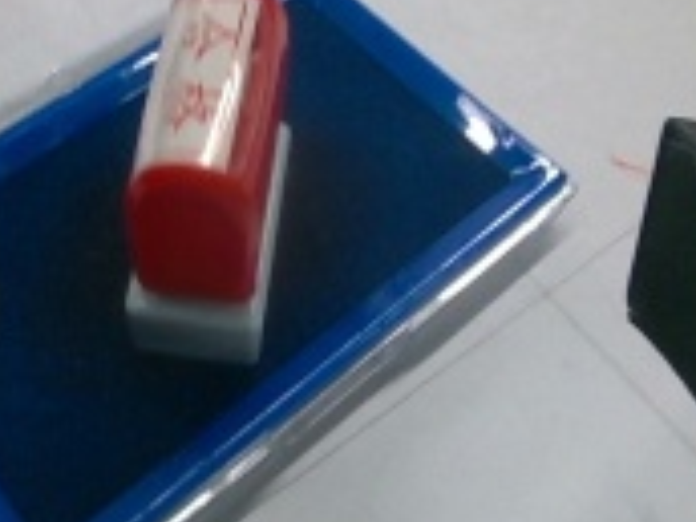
> Can you tell me whether the spot at pixel (378,422) or the spot at pixel (192,301) is closer to the camera?
[A] the spot at pixel (192,301)
[B] the spot at pixel (378,422)
A
> Can you tell me whether the spot at pixel (269,2) or the spot at pixel (115,341) is closer to the camera?
[A] the spot at pixel (269,2)
[B] the spot at pixel (115,341)
A
> Can you tell me whether the spot at pixel (629,46) or the spot at pixel (123,418) is closer to the camera?
[A] the spot at pixel (123,418)
[B] the spot at pixel (629,46)
A
> Guess how far the spot at pixel (463,511) is from the lens.
[A] 84 mm
[B] 169 mm
[C] 687 mm
[D] 340 mm
B
